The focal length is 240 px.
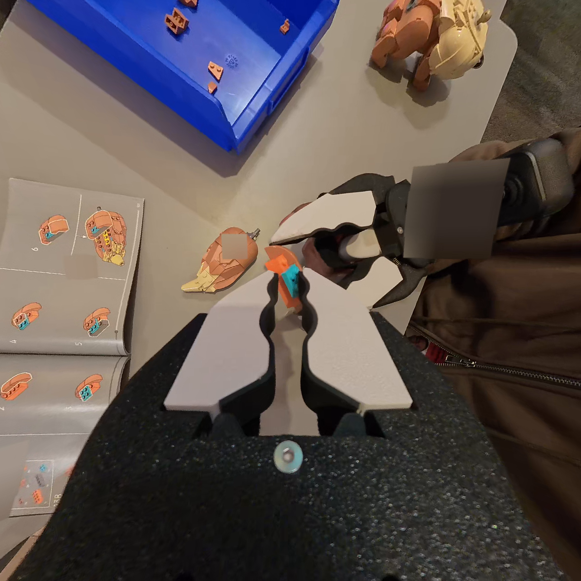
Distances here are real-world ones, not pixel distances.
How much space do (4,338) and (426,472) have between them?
361 millimetres

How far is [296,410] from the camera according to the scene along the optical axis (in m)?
0.33

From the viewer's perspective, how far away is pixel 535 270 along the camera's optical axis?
28.5 cm

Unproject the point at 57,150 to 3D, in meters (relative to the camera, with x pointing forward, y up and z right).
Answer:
(0.264, 0.151, -0.252)

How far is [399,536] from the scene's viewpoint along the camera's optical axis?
1.57 inches

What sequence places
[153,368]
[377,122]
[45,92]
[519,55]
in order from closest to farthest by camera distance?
[153,368]
[45,92]
[377,122]
[519,55]

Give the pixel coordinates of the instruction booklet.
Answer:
[63,283]

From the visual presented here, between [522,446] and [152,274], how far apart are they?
0.44 metres

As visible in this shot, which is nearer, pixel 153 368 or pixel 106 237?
pixel 153 368

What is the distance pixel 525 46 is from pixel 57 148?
229.5 cm

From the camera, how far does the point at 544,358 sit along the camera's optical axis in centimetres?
26.4

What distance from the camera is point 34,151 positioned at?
25.9 centimetres

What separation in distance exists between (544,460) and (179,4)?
2.035 feet

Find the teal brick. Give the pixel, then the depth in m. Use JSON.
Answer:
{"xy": [290, 278], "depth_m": 0.140}

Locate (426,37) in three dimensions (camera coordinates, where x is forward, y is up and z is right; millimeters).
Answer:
(285, 296, 159)

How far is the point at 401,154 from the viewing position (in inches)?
13.67

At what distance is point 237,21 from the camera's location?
0.967 ft

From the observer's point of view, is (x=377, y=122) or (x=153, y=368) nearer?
(x=153, y=368)

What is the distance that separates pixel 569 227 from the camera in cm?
27.6
